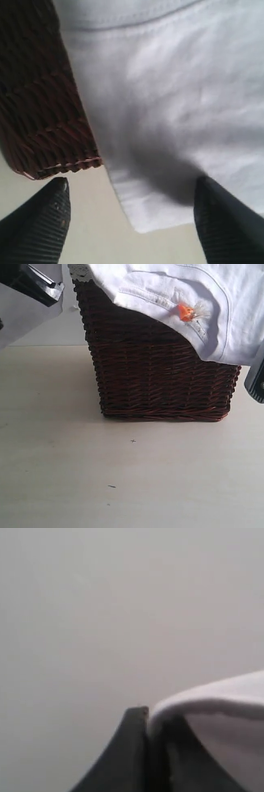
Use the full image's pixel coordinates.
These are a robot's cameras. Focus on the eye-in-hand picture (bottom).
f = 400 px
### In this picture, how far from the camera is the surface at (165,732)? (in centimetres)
10.0

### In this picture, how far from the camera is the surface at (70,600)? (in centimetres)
55.6

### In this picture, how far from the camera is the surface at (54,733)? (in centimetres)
53.9

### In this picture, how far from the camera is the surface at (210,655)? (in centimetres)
51.6

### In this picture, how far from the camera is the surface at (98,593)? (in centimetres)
55.0

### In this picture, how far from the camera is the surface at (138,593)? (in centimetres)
54.1

